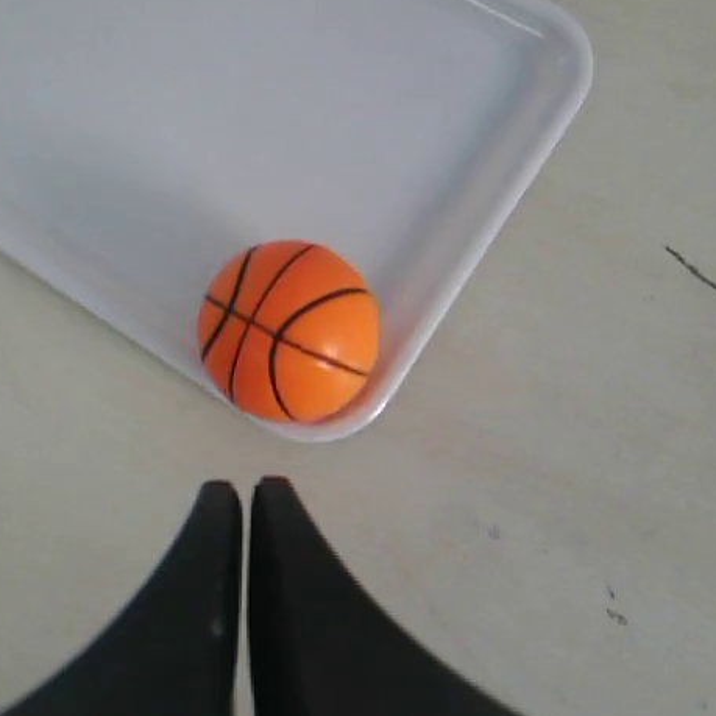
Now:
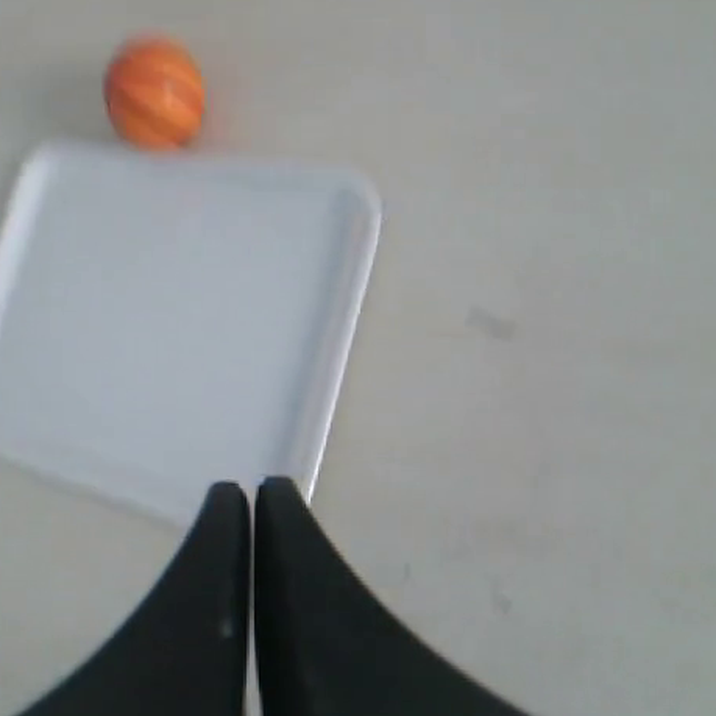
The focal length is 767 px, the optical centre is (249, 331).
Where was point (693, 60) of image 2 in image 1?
out of view
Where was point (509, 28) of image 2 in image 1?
out of view
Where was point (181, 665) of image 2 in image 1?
on the gripper
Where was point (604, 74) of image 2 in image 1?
out of view
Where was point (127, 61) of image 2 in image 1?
out of view
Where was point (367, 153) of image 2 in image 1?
out of view
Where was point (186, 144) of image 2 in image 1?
out of view
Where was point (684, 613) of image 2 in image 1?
out of view
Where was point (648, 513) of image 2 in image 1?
out of view
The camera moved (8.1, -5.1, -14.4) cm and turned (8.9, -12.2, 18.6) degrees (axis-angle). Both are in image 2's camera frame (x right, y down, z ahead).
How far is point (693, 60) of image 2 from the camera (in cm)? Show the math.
Match in image 1: out of view, so can't triangulate
Depth by eye ≈ 37.4 cm
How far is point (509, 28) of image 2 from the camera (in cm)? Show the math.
Match in image 1: out of view, so can't triangulate
Depth by eye ≈ 41.9 cm
